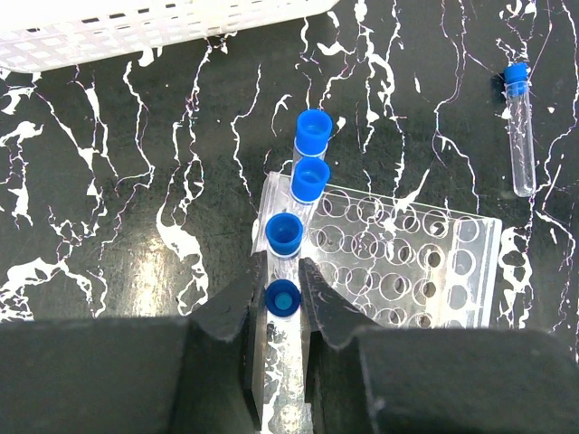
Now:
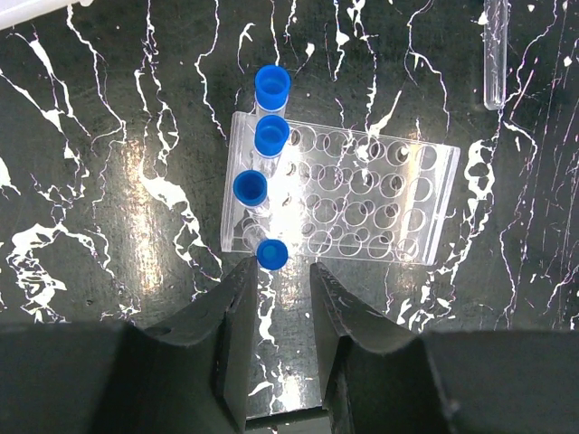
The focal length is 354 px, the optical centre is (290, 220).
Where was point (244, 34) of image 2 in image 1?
[281, 103]
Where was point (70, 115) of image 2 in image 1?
[103, 155]
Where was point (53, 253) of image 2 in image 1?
[46, 293]
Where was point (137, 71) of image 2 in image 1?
[176, 123]
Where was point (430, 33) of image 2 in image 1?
[456, 120]
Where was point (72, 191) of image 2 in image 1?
[85, 228]
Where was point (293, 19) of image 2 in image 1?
[327, 95]
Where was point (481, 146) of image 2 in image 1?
[514, 234]
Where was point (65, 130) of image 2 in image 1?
[95, 168]
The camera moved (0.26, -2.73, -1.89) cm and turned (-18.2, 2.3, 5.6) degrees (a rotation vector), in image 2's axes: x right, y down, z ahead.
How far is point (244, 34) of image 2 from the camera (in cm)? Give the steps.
In image 1: (281, 103)
Lens distortion: small
Corrected for the turn = (281, 103) rotated by (18.2, -2.3, -5.6) degrees = (244, -40)
Parallax in y = -40 - 34 = -74 px
Pixels from centre = -40 - 220 = -260 px
Depth = (focal length * move down - pixels from centre * move ahead) / parallax = (354 * (-2.73) - (-260) * (-1.89)) / (-74) = (-966.42 - 491.4) / (-74) = -1457.82 / (-74) = 19.7 cm
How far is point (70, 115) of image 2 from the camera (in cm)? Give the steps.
In image 1: (103, 155)
Lens distortion: small
Corrected for the turn = (103, 155) rotated by (18.2, -2.3, -5.6) degrees = (50, 47)
Parallax in y = 47 - 115 = -68 px
Pixels from centre = 47 - 220 = -173 px
Depth = (focal length * move down - pixels from centre * move ahead) / parallax = (354 * (-2.73) - (-173) * (-1.89)) / (-68) = (-966.42 - 326.97) / (-68) = -1293.39 / (-68) = 19.0 cm
